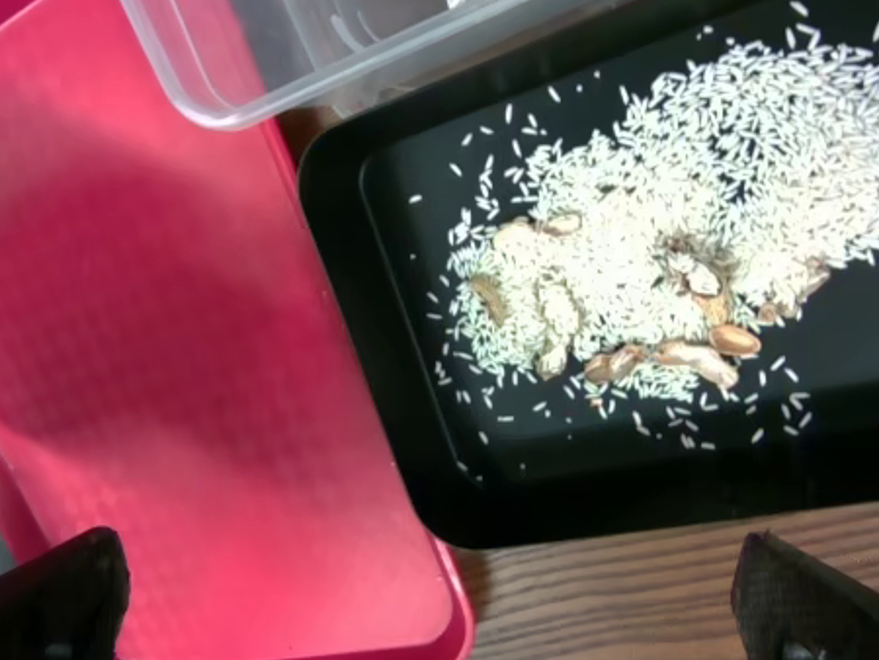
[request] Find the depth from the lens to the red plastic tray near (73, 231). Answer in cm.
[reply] 33.7
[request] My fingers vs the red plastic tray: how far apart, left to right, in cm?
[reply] 19.2 to the left
